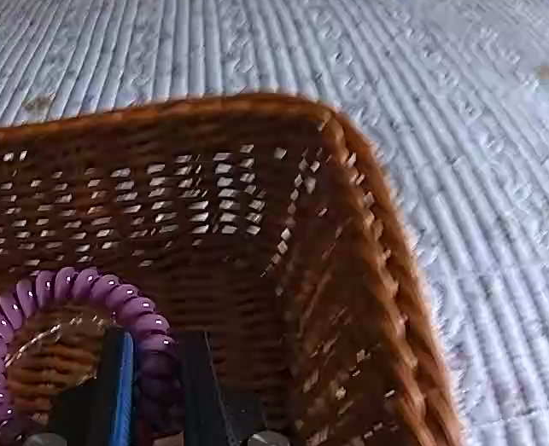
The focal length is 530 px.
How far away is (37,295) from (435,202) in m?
0.179

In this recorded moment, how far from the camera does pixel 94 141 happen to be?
0.176m

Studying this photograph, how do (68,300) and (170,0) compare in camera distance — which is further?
(170,0)

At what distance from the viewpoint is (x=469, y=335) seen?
0.190 meters

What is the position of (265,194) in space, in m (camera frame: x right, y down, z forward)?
(-0.003, -0.010, 0.189)

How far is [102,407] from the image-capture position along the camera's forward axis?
8.6cm

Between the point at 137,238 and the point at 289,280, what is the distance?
6.0 cm

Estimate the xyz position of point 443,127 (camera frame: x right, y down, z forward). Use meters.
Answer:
(0.095, -0.051, 0.278)

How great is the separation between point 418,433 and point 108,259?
138 millimetres

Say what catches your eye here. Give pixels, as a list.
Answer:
- purple coil tie [14, 317]

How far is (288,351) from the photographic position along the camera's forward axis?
6.75 inches

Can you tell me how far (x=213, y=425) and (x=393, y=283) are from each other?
0.062 meters

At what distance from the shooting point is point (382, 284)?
128mm

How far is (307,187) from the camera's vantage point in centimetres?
17.4

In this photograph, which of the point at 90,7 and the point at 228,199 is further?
the point at 90,7

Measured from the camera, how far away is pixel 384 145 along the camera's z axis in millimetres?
267

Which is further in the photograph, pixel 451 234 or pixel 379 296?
pixel 451 234

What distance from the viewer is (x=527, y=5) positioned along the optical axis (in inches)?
16.10
